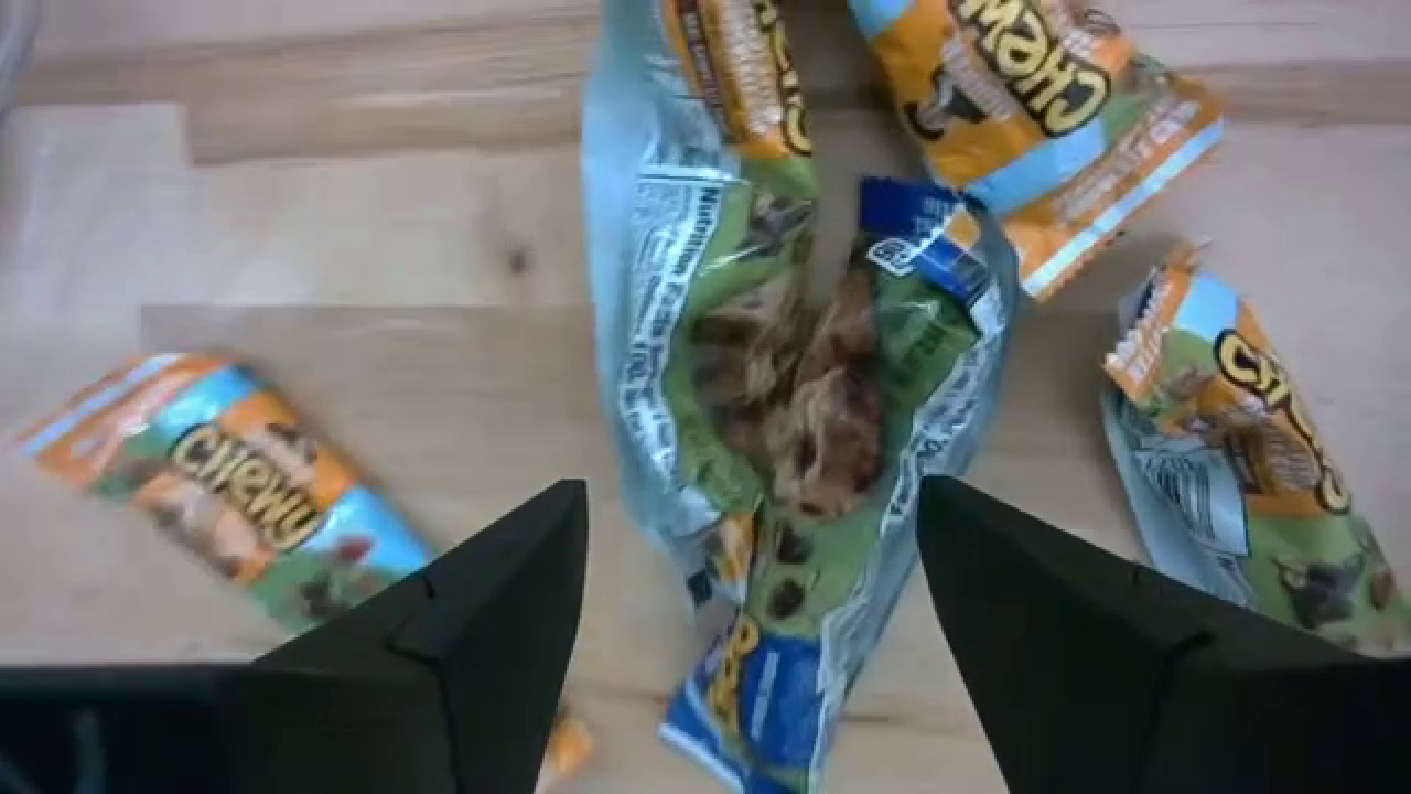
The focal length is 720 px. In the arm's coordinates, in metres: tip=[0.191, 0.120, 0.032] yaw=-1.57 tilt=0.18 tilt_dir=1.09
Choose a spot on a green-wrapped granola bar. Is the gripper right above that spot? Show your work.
Green-wrapped granola bar: pixel (777, 376)
Where the gripper would land: (781, 464)
Error right in the image ≈ -0.002 m
Error up in the image ≈ 0.014 m
Image right, in the arm's axes = (cos(yaw), sin(yaw)) = (cos(-1.57), sin(-1.57)) = (0.001, -1.000)
Image up, in the arm's axes = (-sin(yaw), cos(yaw)) = (1.000, 0.001)
Move = error right × image right + error up × image up = -0.002 × (0.001, -1.000) + 0.014 × (1.000, 0.001) = (0.014, 0.002) m
Target = tip + move = (0.191, 0.120) + (0.014, 0.002) = (0.205, 0.122) m
Length of the move = √(0.014² + 0.002²) = 0.014 m
Lined up (within 0.02 m)? 0.014 < 0.02, so yes
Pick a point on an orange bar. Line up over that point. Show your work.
Orange bar: pixel (1035, 100)
Where the gripper would land: (781, 464)
Error right in the image ≈ 0.037 m
Error up in the image ≈ 0.062 m
Image right, in the arm's axes = (cos(yaw), sin(yaw)) = (cos(-1.57), sin(-1.57)) = (0.001, -1.000)
Image up, in the arm's axes = (-sin(yaw), cos(yaw)) = (1.000, 0.001)
Move = error right × image right + error up × image up = 0.037 × (0.001, -1.000) + 0.062 × (1.000, 0.001) = (0.062, -0.037) m
Target = tip + move = (0.191, 0.120) + (0.062, -0.037) = (0.253, 0.083) m
Length of the move = √(0.062² + (-0.037)²) = 0.072 m
Lined up before moving (within 0.02 m)? 0.072 ≥ 0.02, so no
